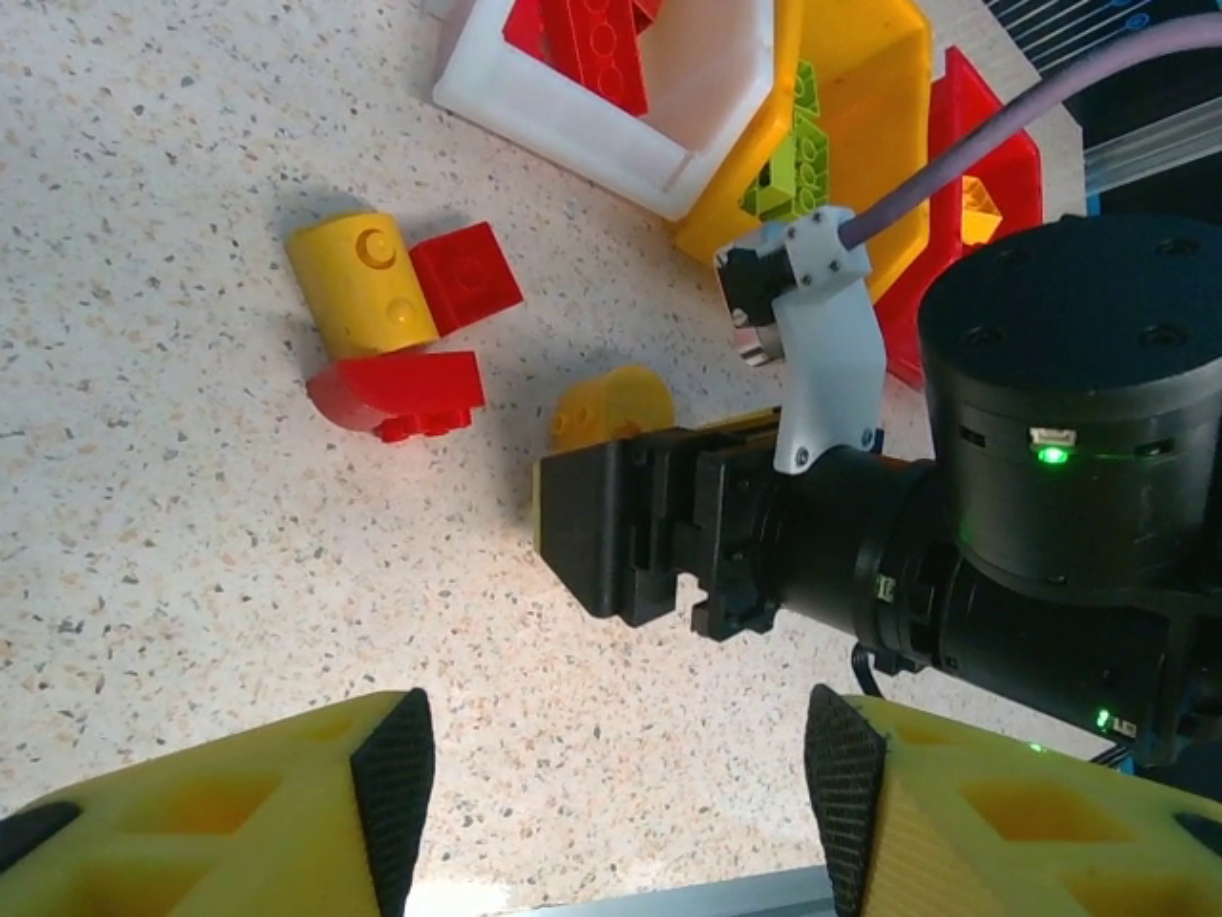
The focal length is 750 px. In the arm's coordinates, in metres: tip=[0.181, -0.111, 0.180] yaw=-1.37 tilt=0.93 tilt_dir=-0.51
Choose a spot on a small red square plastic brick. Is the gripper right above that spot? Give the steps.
Small red square plastic brick: pixel (468, 277)
Going straight down, the gripper lands at: (247, 646)
Gap right in the image ~ 0.055 m
Gap up in the image ~ 0.127 m
Image right, in the arm's axes = (cos(yaw), sin(yaw)) = (cos(-1.37), sin(-1.37)) = (0.199, -0.980)
Image up, in the arm's axes = (-sin(yaw), cos(yaw)) = (0.980, 0.199)
Move = gap right * image right + gap up * image up = 0.055 * (0.199, -0.980) + 0.127 * (0.980, 0.199) = (0.135, -0.029) m
New position = tip + move = (0.181, -0.111) + (0.135, -0.029) = (0.316, -0.140) m
Distance to move = sqrt(0.135**2 + (-0.029)**2) = 0.138 m
Lined up (within 0.02 m)? 0.138 >= 0.02, so no
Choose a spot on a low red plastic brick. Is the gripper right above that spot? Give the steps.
Low red plastic brick: pixel (401, 392)
Going straight down, the gripper lands at: (247, 646)
Gap right in the image ~ 0.029 m
Gap up in the image ~ 0.078 m
Image right, in the arm's axes = (cos(yaw), sin(yaw)) = (cos(-1.37), sin(-1.37)) = (0.199, -0.980)
Image up, in the arm's axes = (-sin(yaw), cos(yaw)) = (0.980, 0.199)
Move = gap right * image right + gap up * image up = 0.029 * (0.199, -0.980) + 0.078 * (0.980, 0.199) = (0.082, -0.013) m
New position = tip + move = (0.181, -0.111) + (0.082, -0.013) = (0.263, -0.124) m
Distance to move = sqrt(0.082**2 + (-0.013)**2) = 0.083 m
Lined up (within 0.02 m)? 0.083 >= 0.02, so no
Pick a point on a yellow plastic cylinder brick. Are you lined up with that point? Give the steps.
Yellow plastic cylinder brick: pixel (361, 281)
Going straight down, the gripper lands at: (247, 646)
Gap right in the image ~ 0.016 m
Gap up in the image ~ 0.112 m
Image right, in the arm's axes = (cos(yaw), sin(yaw)) = (cos(-1.37), sin(-1.37)) = (0.199, -0.980)
Image up, in the arm's axes = (-sin(yaw), cos(yaw)) = (0.980, 0.199)
Move = gap right * image right + gap up * image up = 0.016 * (0.199, -0.980) + 0.112 * (0.980, 0.199) = (0.113, 0.007) m
New position = tip + move = (0.181, -0.111) + (0.113, 0.007) = (0.294, -0.104) m
Distance to move = sqrt(0.113**2 + 0.007**2) = 0.113 m
Lined up (within 0.02 m)? 0.113 >= 0.02, so no
